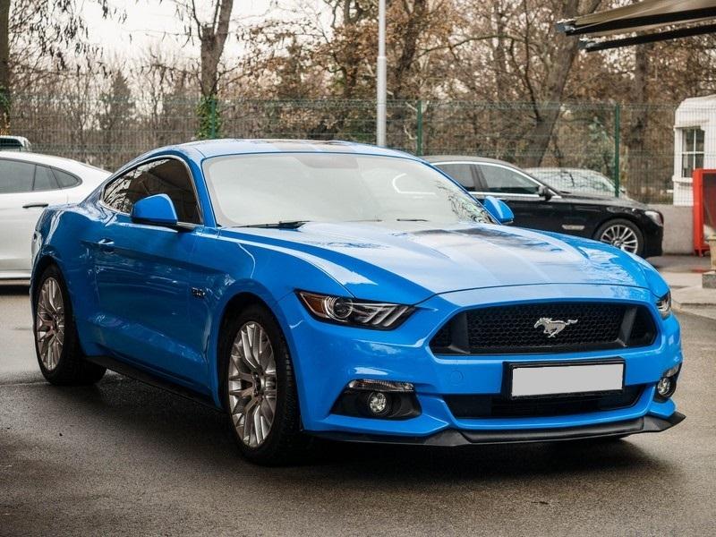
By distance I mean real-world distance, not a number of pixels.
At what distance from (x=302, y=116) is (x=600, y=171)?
527cm

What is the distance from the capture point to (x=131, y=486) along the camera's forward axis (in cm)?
552

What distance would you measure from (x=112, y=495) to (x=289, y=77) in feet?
99.9

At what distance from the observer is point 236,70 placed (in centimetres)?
3631

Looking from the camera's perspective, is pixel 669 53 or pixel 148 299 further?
pixel 669 53

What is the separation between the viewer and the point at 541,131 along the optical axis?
2330 cm

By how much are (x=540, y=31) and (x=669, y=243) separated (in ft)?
65.6

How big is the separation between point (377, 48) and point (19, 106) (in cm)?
1367

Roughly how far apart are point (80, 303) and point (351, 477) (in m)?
2.70

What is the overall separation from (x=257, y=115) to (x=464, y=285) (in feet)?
59.7

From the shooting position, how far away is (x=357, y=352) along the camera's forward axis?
17.4 ft

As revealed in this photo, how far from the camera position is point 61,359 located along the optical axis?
26.5ft

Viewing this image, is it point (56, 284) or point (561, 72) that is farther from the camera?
point (561, 72)

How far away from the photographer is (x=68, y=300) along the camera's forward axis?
314 inches

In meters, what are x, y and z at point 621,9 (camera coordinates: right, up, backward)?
(2.69, 2.64, -13.61)

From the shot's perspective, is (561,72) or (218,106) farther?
(561,72)

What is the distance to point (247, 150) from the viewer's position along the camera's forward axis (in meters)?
7.09

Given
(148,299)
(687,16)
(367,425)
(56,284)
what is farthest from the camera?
(687,16)

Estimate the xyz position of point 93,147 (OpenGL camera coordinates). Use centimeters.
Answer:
(-436, 200, -2198)

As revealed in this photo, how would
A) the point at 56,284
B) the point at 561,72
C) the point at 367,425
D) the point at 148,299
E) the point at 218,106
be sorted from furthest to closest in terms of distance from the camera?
the point at 561,72 > the point at 218,106 > the point at 56,284 > the point at 148,299 > the point at 367,425

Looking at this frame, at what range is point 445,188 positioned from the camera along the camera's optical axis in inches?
289

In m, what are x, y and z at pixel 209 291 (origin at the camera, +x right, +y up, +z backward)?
(-0.68, -0.10, -6.13)

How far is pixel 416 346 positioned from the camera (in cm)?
527
